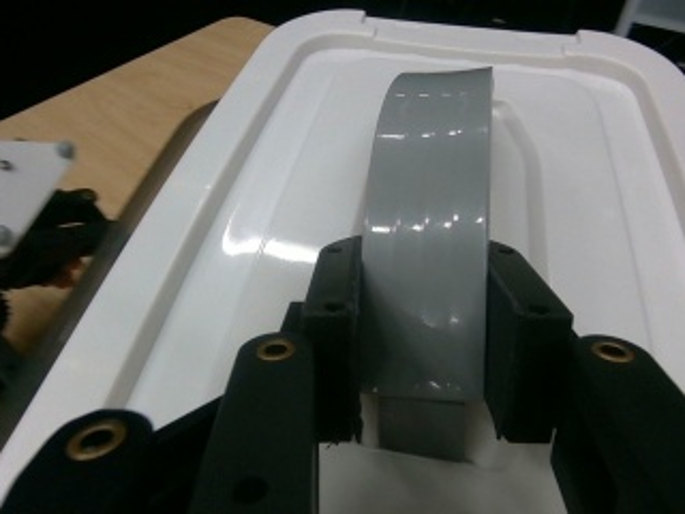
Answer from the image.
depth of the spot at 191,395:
10.0 cm
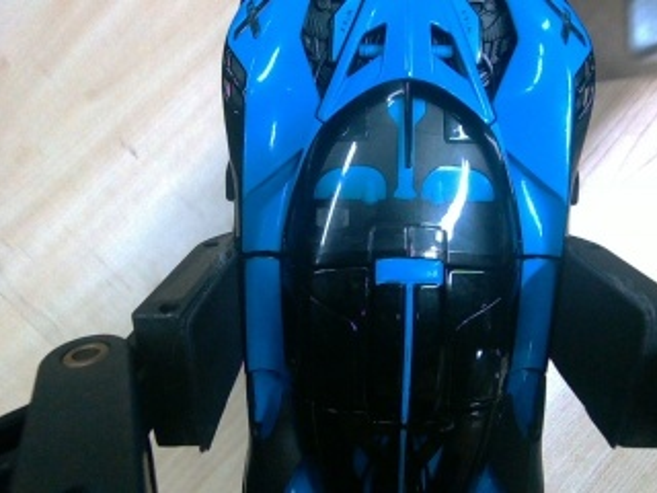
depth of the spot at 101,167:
23.4 cm
